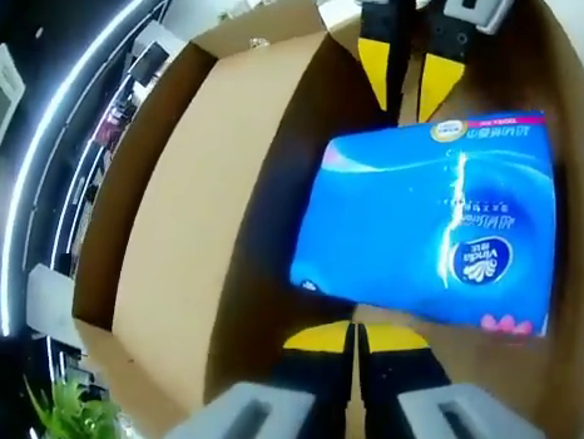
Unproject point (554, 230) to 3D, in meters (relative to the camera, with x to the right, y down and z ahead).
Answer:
(0.087, 0.005, 0.056)

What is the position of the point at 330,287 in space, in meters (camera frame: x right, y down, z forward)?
(0.017, 0.033, 0.122)

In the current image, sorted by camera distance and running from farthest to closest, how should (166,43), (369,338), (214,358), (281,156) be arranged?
(166,43) > (281,156) > (214,358) > (369,338)

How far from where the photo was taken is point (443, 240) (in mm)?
85

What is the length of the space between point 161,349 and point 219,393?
0.050 m

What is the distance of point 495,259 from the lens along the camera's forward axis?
68 mm

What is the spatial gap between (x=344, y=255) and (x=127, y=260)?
0.183 metres

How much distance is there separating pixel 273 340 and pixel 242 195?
0.283 ft

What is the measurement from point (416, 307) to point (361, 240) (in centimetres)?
4.0

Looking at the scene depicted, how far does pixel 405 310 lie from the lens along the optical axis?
93 millimetres

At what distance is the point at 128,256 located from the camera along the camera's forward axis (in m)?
0.192

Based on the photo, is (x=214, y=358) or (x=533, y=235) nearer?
(x=533, y=235)

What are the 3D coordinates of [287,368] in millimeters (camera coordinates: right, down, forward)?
(-4, 45, 72)

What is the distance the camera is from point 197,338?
13.0 cm

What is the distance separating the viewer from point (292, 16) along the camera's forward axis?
0.541 feet

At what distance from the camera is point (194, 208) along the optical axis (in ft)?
0.534

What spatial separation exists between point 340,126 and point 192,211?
0.383ft

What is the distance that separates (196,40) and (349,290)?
0.271 m

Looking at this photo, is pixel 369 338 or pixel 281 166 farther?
pixel 281 166

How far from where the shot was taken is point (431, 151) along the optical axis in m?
0.102

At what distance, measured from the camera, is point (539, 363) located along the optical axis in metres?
0.072

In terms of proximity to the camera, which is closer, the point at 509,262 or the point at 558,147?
the point at 509,262

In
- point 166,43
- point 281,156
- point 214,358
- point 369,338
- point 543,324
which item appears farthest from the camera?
point 166,43
